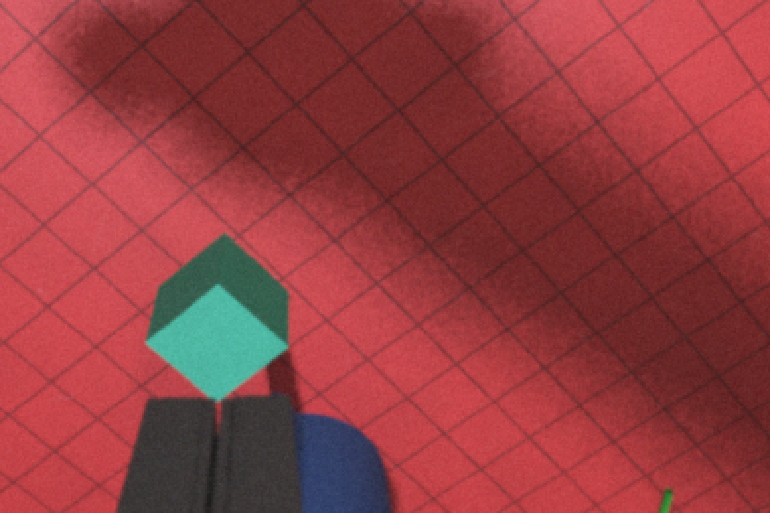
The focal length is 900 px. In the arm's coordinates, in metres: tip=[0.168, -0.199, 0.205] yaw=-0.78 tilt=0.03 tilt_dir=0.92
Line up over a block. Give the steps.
Block: pixel (220, 318)
Going straight down, the gripper lands at: (258, 48)
Offset right in the picture: about -0.013 m
Offset up in the picture: about -0.078 m
Picture right, in the arm's axes = (cos(yaw), sin(yaw)) = (cos(-0.78), sin(-0.78)) = (0.711, -0.703)
Picture up, in the arm's axes = (-sin(yaw), cos(yaw)) = (0.703, 0.711)
Move = offset right * picture right + offset up * picture up = -0.013 * (0.711, -0.703) + (-0.078) * (0.703, 0.711) = (-0.064, -0.046) m
Target = tip + move = (0.168, -0.199) + (-0.064, -0.046) = (0.104, -0.245) m
Length of the move = sqrt((-0.064)^2 + (-0.046)^2) = 0.079 m
Already lined up (within 0.02 m)? 0.079 >= 0.02, so no
